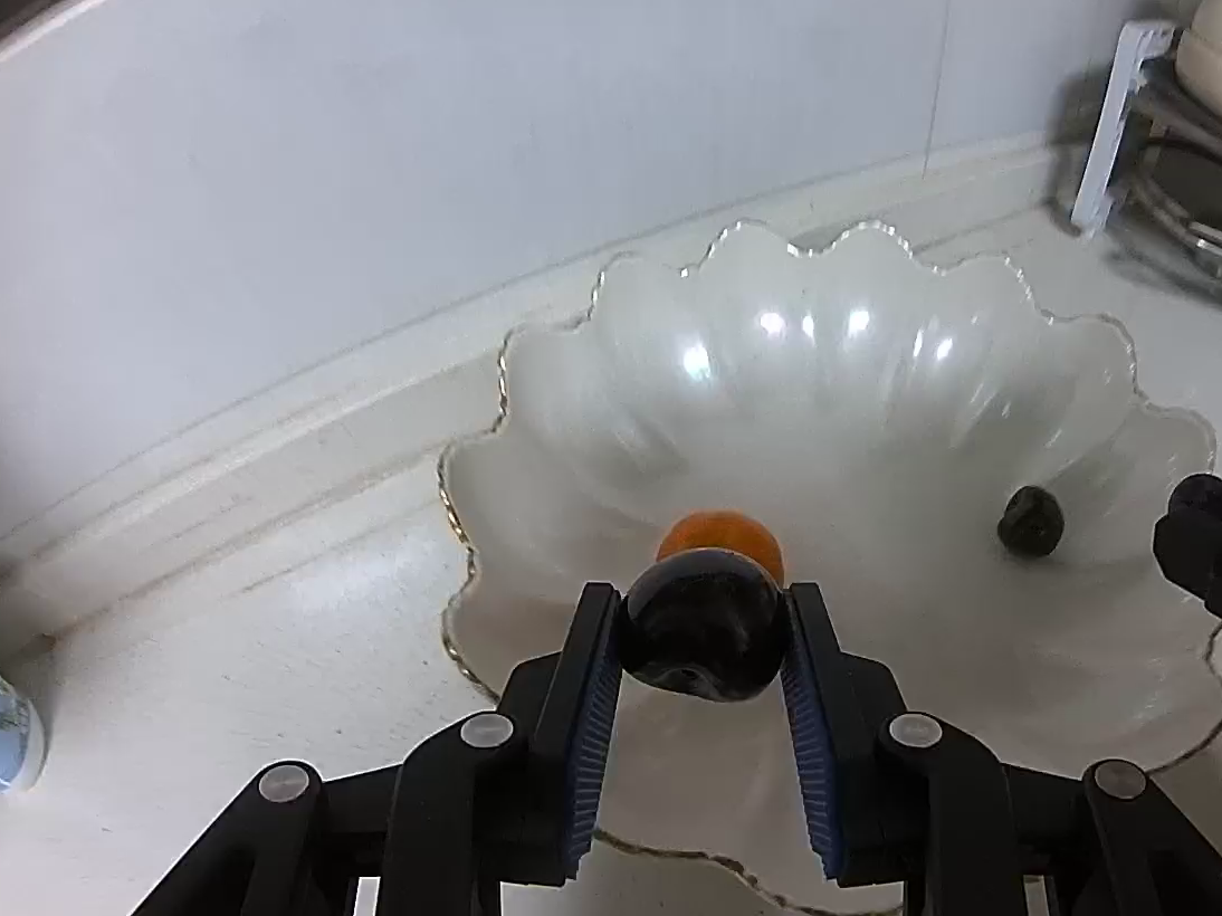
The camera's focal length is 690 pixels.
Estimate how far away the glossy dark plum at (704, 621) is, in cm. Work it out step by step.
Physical size ≈ 2.5 cm
Opposite edges: (697, 695), (713, 548)
Size in pixels = √((713 − 697)² + (695 − 548)²) = 148 px
Depth = focal length × physical size ÷ size in pixels = 690 × 2.5 ÷ 148 = 11.7 cm
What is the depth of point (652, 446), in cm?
29.4
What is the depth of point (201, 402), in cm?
24.3
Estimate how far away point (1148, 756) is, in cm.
15.1
